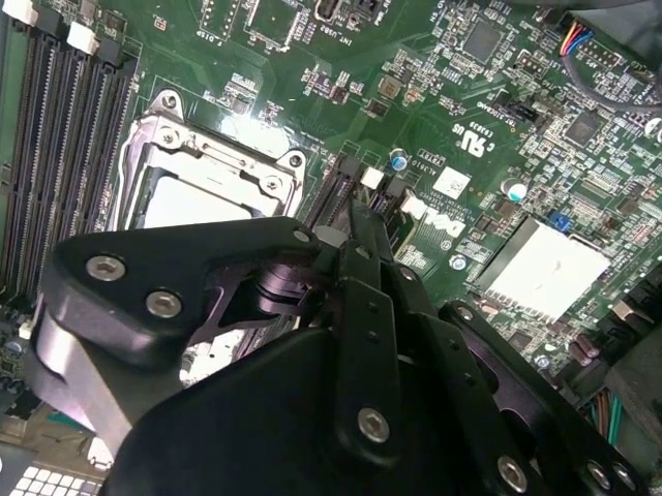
- distance the socket at (208,176) to the spot at pixel (461,74): 111 mm
- distant one of the spot at pixel (617,372), the spot at pixel (362,204): the spot at pixel (617,372)
- the socket at (208,176) camera distance: 174 mm
- sensor-to-spot at pixel (461,74) distance: 160 mm
- camera depth of the spot at pixel (363,202): 177 mm
